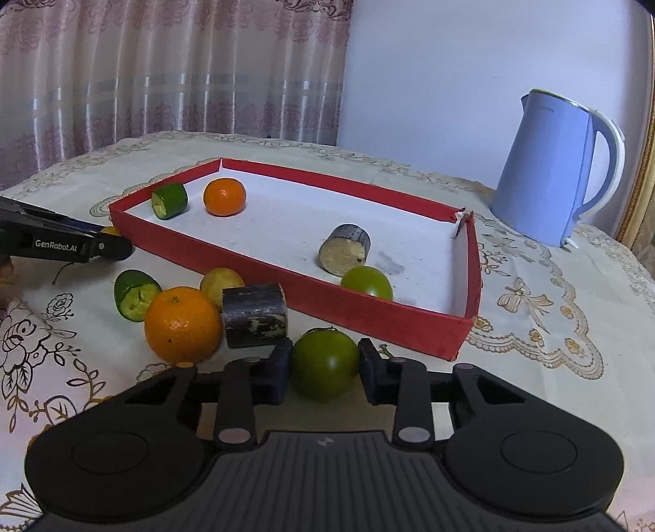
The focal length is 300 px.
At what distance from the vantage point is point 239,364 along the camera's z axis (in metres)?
0.089

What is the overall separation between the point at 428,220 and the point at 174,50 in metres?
0.969

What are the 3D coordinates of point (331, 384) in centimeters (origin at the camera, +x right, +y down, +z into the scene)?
(0.3, 4.6, 11.9)

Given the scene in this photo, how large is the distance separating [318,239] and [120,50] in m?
0.905

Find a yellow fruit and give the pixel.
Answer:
[219, 281]

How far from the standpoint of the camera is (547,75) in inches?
24.36

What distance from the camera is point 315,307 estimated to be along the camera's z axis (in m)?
0.187

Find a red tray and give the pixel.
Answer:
[287,282]

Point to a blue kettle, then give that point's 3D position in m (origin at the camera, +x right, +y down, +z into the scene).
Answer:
(557, 168), at (0.332, -0.149, 0.326)

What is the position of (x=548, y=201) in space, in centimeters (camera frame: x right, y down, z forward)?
(32.4, -10.3, 34.9)

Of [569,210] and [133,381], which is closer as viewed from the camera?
[133,381]

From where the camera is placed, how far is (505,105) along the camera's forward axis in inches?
30.92

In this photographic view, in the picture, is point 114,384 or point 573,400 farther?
point 573,400

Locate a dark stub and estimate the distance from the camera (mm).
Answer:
(255, 315), 148 mm

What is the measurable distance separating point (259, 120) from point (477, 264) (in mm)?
1072

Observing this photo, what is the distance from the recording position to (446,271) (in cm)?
25.8

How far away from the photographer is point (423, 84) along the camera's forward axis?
960mm

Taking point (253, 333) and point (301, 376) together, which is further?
point (253, 333)

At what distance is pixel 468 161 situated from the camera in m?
0.976

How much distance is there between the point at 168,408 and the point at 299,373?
0.068m

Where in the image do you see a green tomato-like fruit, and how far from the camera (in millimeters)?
[324, 363], 119 millimeters

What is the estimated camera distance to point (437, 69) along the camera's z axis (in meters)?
0.890
